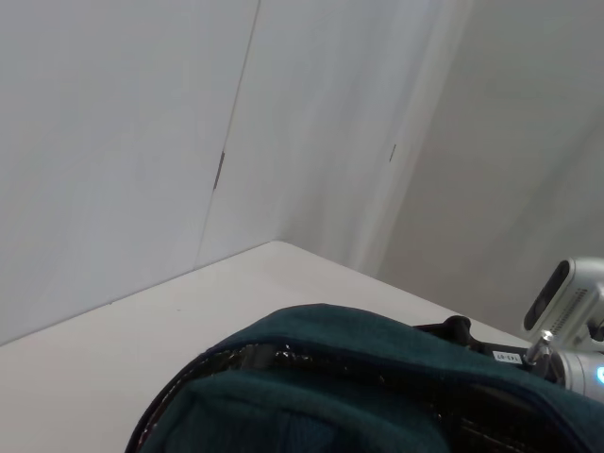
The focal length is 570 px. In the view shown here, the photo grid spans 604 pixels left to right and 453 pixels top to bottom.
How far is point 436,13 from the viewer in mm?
1151

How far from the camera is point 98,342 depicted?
46.9 centimetres

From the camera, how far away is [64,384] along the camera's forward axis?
408mm

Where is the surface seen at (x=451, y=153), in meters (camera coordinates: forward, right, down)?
(1.537, 0.415, -0.203)

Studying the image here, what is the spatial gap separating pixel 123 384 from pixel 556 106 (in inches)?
51.80

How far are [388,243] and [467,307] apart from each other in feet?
0.90

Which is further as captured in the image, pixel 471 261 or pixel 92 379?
pixel 471 261

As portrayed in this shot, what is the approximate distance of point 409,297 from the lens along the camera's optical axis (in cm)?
81.6

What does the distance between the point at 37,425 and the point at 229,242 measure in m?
0.37

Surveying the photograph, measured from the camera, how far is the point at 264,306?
0.63m

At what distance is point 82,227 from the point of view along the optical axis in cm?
45.6

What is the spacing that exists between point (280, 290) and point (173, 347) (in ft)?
0.70

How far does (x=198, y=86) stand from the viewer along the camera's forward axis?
52.3 centimetres

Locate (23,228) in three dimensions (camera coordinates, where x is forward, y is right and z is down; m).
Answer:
(0.402, -0.189, 0.000)

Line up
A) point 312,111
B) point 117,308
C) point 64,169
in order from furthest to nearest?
point 312,111, point 117,308, point 64,169

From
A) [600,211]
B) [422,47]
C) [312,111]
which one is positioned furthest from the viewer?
[600,211]

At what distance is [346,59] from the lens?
2.665 feet

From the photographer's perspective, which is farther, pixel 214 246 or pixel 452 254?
pixel 452 254

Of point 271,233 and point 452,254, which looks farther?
point 452,254

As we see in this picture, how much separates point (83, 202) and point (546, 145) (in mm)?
1275

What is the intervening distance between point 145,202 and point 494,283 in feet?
3.98

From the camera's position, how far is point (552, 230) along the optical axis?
1.45 meters

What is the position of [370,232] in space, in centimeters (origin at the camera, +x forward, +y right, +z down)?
(136.6, 17.8, 0.8)
